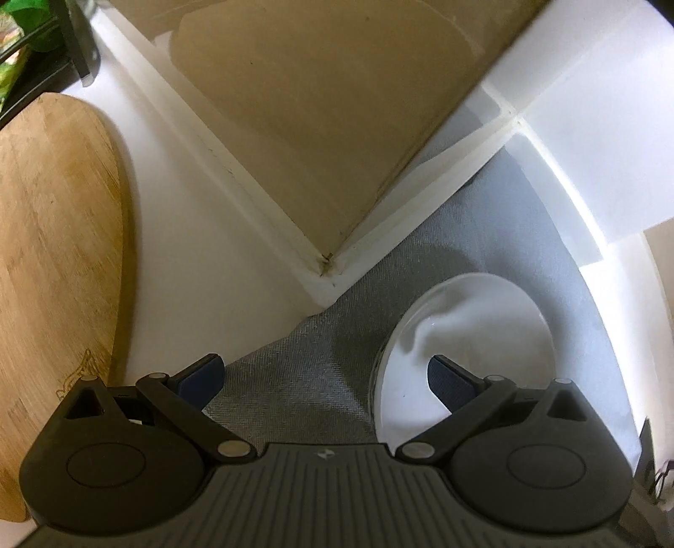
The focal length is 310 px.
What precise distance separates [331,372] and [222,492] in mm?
123

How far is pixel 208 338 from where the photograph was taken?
159mm

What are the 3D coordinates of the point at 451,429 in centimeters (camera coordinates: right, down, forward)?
(3.0, 3.6, 6.7)

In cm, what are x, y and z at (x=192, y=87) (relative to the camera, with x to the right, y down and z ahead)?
(-6.2, -8.6, 11.0)

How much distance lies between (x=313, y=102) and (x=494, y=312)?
0.480 ft

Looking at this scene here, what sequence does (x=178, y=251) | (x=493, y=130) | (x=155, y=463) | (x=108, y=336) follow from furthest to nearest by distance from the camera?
(x=493, y=130) > (x=178, y=251) > (x=108, y=336) > (x=155, y=463)

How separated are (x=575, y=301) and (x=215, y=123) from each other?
313mm

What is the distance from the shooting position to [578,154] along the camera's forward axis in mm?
179

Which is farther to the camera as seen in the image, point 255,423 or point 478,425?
point 255,423

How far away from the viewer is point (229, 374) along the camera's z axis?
15.5 cm

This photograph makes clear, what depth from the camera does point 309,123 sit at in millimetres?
73

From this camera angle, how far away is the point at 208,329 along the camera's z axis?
16.1 centimetres

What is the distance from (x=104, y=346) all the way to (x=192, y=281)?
0.205 ft

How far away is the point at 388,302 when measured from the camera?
184mm

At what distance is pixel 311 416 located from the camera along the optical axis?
6.31 inches

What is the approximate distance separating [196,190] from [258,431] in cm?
14.2

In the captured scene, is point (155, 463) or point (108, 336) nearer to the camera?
point (155, 463)

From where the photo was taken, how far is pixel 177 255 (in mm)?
164

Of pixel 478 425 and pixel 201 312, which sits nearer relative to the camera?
pixel 478 425

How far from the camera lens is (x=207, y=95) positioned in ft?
0.34

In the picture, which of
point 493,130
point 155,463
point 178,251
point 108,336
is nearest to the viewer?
point 155,463

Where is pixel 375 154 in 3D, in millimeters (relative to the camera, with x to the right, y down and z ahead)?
(10, -28, 65)

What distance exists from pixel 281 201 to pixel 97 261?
113 mm
